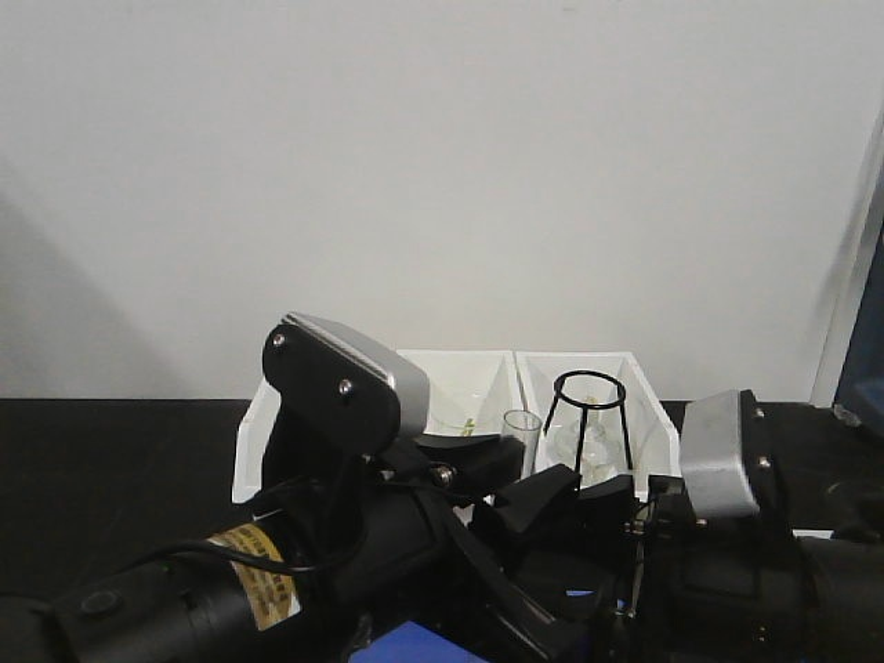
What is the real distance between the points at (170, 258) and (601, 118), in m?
0.593
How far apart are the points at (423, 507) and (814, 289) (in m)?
0.850
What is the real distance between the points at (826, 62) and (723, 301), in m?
0.315
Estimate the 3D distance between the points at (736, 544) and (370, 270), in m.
0.693
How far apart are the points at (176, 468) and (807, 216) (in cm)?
87.2
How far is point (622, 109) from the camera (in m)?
0.832
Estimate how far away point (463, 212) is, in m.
0.882
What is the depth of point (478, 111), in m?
0.833
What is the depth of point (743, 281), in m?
0.926
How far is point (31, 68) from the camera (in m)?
0.812
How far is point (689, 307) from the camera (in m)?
0.939
